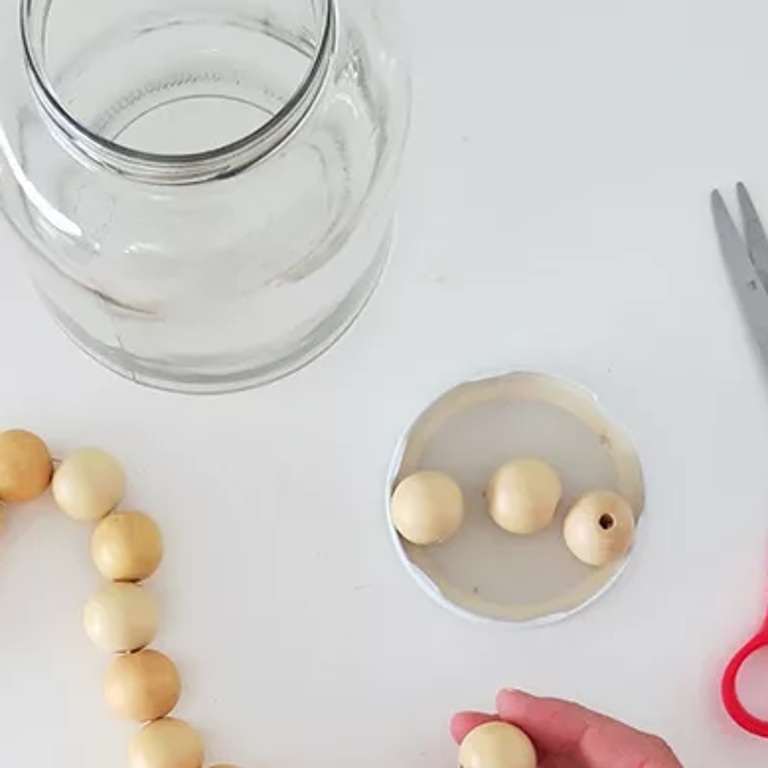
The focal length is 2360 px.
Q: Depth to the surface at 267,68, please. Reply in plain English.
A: Roughly 80.9 centimetres from the viewpoint.
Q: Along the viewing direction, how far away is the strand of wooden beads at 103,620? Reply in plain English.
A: Its depth is about 80.5 centimetres.
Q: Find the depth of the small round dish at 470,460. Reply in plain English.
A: About 83.1 centimetres.
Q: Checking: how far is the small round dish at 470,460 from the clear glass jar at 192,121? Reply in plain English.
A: Looks like 15.2 centimetres.
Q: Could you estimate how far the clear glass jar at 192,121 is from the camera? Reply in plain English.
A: Roughly 81.9 centimetres.
